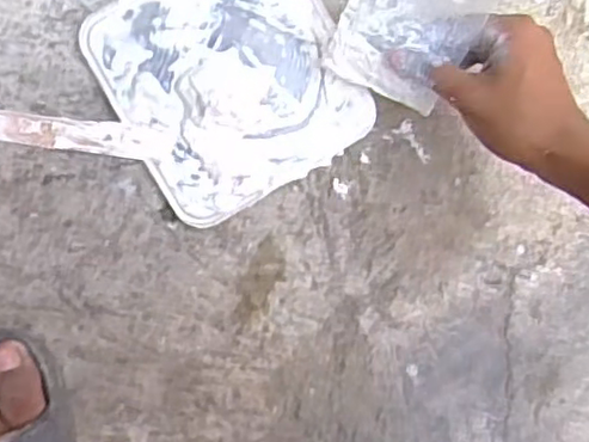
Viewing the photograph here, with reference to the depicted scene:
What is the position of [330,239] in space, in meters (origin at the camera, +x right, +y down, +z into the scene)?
(0.026, 0.012, 0.553)

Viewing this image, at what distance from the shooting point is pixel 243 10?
51.7 cm

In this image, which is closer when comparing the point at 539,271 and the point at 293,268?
the point at 293,268

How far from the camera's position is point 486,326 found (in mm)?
597

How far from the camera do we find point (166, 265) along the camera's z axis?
1.715 feet

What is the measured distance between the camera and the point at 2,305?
501 mm

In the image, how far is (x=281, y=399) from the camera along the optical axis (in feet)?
1.802

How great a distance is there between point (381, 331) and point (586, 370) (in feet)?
0.618

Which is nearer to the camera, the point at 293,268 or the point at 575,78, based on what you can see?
the point at 293,268

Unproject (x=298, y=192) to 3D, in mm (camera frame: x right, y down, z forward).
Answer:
(3, -21, 544)

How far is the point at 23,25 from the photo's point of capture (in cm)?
49.6

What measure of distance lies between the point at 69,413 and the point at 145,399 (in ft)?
0.169

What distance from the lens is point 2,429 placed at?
1.518ft

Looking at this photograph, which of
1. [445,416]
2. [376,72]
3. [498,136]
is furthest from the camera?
[445,416]

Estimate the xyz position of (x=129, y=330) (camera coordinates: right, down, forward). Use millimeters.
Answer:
(-109, 71, 520)

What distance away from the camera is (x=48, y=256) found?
0.507 metres

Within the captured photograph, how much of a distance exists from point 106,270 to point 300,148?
0.154m

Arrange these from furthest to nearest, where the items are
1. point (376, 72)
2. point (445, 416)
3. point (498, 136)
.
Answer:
point (445, 416), point (376, 72), point (498, 136)

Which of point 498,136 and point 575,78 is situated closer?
point 498,136

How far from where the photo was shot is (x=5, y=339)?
1.567ft

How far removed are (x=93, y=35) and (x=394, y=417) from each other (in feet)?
1.130

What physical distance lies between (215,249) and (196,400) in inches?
4.03

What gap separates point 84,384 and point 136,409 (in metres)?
0.039
